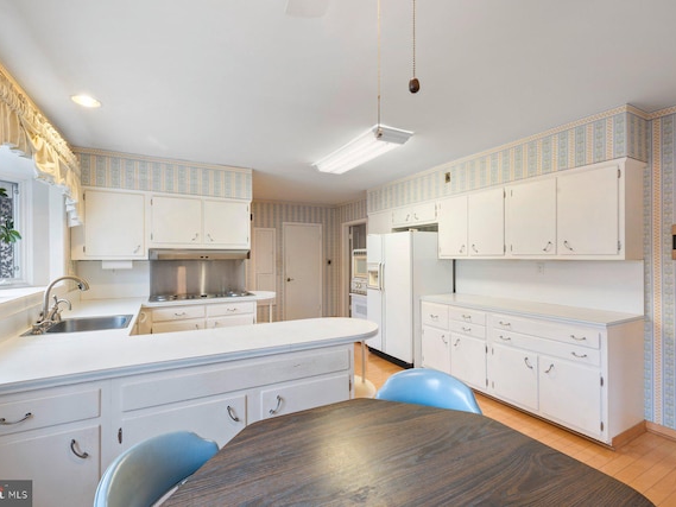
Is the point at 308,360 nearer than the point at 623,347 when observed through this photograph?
Yes

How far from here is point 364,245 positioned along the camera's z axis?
6007 mm

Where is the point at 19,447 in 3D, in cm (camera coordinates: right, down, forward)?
(-123, 75, 119)

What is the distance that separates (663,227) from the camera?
243 centimetres

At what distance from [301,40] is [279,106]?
717mm

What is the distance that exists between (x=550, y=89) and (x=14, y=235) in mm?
3818

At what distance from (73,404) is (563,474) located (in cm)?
173

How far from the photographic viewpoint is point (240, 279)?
410cm

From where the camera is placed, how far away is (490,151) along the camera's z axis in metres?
3.24

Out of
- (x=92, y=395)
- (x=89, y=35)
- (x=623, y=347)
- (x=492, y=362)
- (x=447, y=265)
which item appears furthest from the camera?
(x=447, y=265)

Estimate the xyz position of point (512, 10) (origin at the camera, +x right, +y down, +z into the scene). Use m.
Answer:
(0.77, -1.08, 1.42)

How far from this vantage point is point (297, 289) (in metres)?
6.13

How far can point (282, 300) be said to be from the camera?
19.6ft

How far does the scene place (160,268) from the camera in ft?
12.1

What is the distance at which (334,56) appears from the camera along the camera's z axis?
172 cm

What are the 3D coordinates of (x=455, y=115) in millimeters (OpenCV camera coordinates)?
(903, -1061, 2455)

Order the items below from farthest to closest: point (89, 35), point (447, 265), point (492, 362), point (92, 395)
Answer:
1. point (447, 265)
2. point (492, 362)
3. point (89, 35)
4. point (92, 395)

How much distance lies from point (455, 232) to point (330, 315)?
3.48 m

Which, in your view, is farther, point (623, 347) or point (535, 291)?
point (535, 291)

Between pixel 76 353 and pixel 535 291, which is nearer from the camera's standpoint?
pixel 76 353

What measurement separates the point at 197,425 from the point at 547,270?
3.19m

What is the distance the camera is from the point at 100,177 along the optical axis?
3.19 m

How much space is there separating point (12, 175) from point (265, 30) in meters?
2.66
